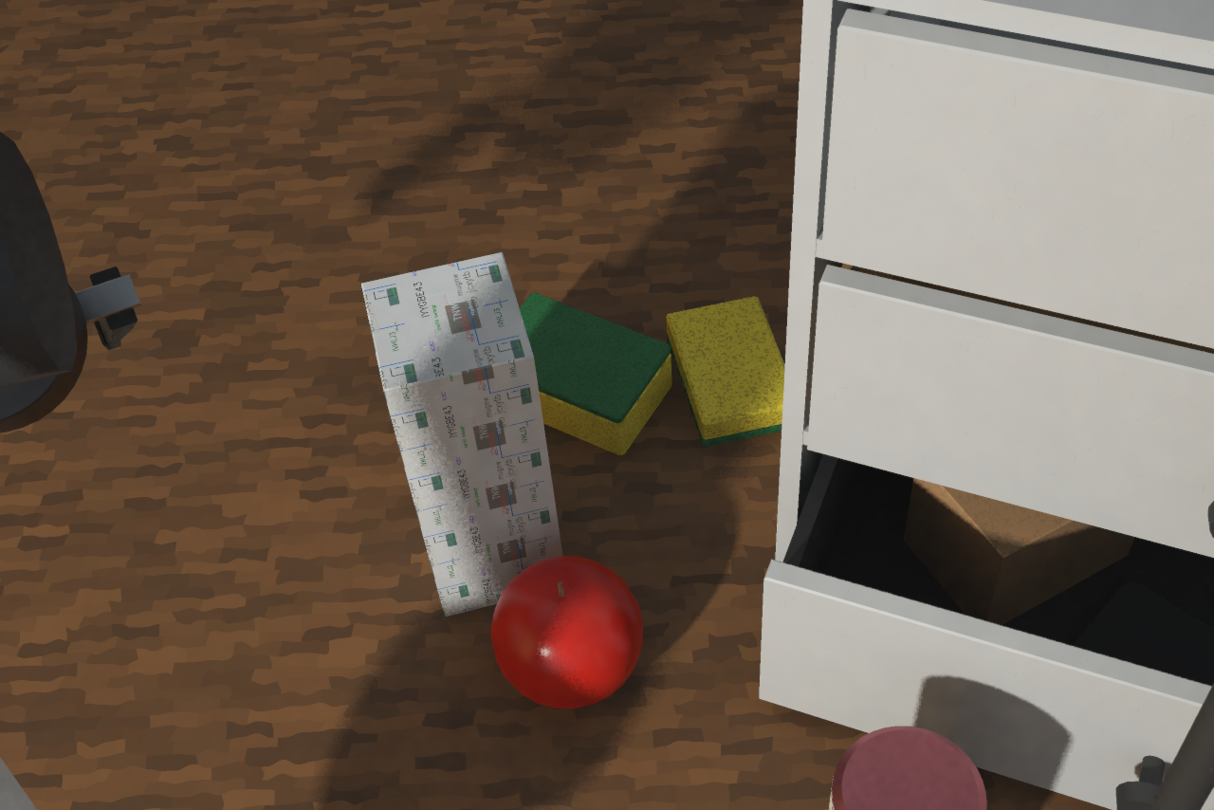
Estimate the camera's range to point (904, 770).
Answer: About 26.0 inches
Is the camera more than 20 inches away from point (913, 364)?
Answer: Yes
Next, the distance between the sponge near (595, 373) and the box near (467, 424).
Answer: About 7.6 inches
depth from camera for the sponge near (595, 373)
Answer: About 36.3 inches
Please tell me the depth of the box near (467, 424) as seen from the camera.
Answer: About 29.1 inches
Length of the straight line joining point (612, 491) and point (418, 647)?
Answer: About 5.9 inches
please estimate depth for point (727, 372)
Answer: About 36.8 inches
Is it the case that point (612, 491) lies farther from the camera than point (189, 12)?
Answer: No
